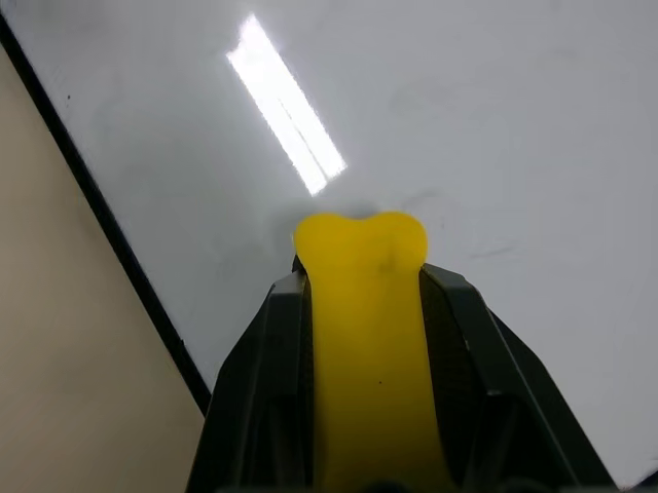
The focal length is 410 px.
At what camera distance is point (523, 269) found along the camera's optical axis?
121mm

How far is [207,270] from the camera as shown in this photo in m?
0.112

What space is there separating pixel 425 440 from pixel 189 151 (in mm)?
95

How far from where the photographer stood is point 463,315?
2.81 inches

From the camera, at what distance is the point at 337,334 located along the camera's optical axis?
87mm

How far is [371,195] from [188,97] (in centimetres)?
6.1

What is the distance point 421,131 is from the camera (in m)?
0.124

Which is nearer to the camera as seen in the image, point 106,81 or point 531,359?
point 531,359

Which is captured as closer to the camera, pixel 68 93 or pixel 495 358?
pixel 495 358

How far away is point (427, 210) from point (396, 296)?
1.61 inches

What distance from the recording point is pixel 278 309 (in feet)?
0.244

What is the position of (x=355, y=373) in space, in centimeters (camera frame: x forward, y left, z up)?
(8.3, -0.6, -2.6)

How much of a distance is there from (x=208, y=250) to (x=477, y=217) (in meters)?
0.080

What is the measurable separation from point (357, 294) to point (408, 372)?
0.020 m

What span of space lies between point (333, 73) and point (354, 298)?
0.072 m

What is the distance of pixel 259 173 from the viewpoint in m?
0.118

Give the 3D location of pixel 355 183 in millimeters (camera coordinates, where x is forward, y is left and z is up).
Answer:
(122, -9, 19)

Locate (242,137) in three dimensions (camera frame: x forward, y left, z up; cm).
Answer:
(11.8, 2.4, 3.2)

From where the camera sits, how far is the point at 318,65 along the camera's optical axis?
0.122 m

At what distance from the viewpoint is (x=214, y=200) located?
0.377 feet
